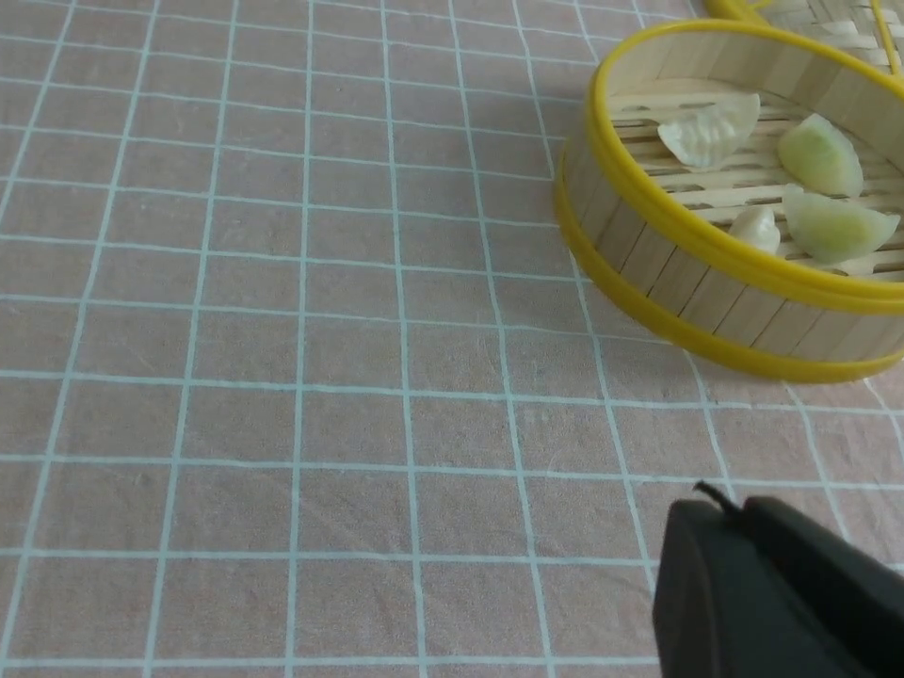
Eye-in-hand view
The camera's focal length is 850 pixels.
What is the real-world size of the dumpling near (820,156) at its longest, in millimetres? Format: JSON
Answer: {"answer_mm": 52}
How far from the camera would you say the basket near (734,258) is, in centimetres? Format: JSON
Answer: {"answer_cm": 37.4}
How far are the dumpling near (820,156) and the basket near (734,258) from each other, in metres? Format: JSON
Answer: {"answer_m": 0.133}
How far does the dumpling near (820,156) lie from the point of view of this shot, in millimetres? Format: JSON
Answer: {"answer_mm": 460}
